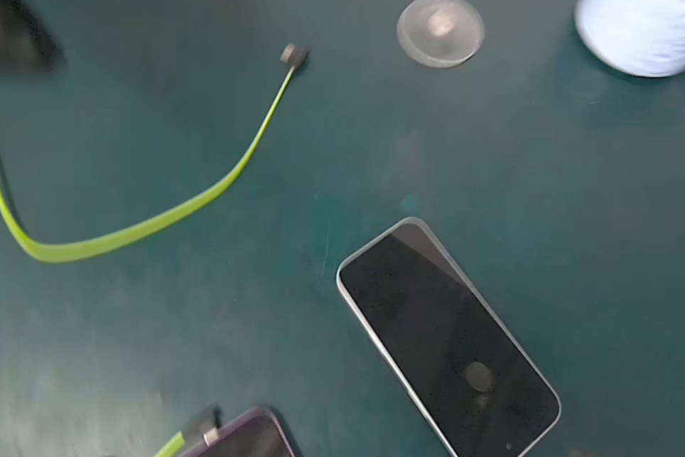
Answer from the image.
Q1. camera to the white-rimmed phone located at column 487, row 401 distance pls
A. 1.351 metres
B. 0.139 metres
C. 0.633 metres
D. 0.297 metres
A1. D. 0.297 metres

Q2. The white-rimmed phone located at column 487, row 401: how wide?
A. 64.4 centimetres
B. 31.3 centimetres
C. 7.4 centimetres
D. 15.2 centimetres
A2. C. 7.4 centimetres

